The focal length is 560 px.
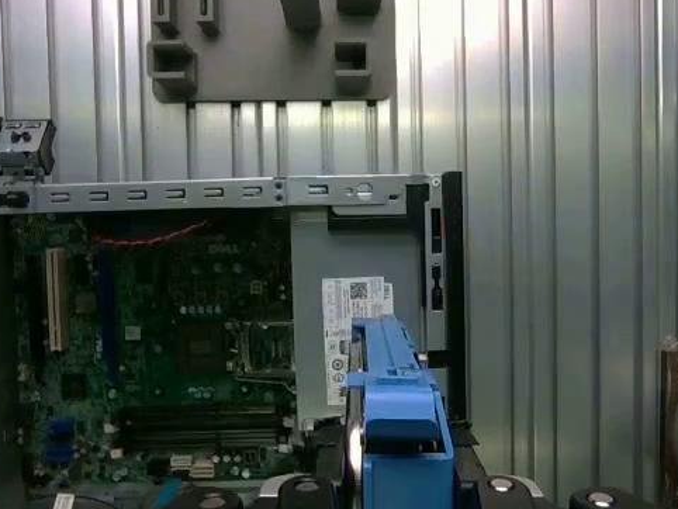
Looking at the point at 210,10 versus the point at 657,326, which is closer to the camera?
the point at 210,10

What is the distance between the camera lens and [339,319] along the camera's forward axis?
33.7 cm

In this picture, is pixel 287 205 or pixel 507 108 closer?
pixel 287 205

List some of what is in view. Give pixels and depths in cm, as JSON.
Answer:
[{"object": "disk", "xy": [397, 442], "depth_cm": 12.9}]

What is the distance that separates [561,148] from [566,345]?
17.6cm

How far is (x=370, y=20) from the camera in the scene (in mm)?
478

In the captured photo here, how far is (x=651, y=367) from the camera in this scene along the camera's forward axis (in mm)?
493

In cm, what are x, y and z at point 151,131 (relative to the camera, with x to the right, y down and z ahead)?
(-16.4, -10.8, 49.1)

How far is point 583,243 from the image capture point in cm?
48.8

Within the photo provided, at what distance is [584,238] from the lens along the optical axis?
1.601ft

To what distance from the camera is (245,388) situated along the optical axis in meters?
0.48

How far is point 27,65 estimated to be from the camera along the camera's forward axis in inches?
19.27

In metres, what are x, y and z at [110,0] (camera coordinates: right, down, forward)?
(-0.199, -0.221, 0.485)

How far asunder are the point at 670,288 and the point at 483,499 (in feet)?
1.54

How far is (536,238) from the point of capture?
1.604ft

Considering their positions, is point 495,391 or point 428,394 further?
point 495,391

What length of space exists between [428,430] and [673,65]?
0.50m

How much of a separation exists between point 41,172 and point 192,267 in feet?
0.47
